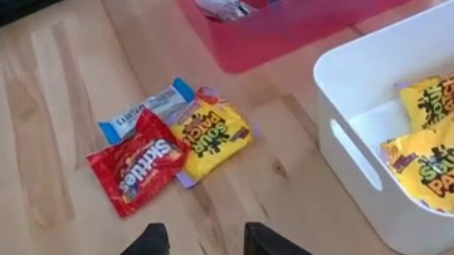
Operator: If the gripper moves left in the camera's view, relative to the red candy packet seen at column 137, row 165 is it heading toward it or away from it?
Robot: toward it
Operator: After a 90-degree counterclockwise rotation of the image, is the red candy packet seen at column 137, row 165 positioned below or above the yellow packet seen at column 210, row 127?
Robot: below
